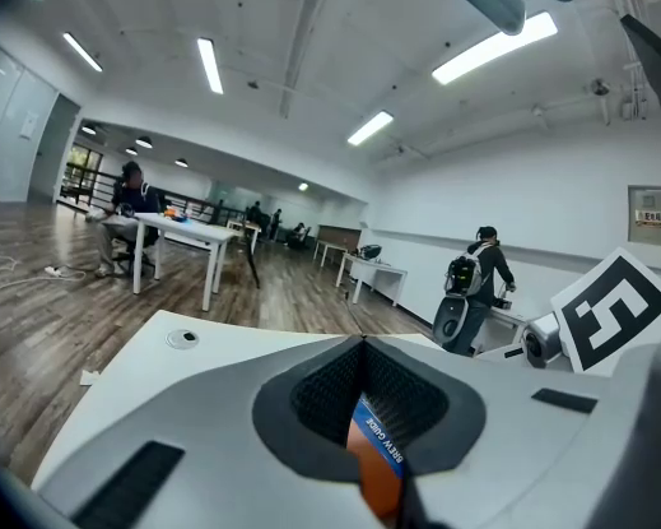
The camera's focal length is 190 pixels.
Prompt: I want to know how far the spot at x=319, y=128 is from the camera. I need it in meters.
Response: 3.78m.

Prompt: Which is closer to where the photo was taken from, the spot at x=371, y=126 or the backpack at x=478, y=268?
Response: The backpack at x=478, y=268.

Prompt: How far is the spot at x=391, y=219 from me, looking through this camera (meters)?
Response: 4.02m.

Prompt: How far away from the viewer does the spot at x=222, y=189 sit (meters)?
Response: 5.15m.

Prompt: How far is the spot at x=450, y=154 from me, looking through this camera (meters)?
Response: 2.63m.

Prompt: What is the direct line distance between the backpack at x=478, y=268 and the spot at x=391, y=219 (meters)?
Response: 2.88m.

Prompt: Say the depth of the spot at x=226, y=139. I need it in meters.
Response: 3.42m.

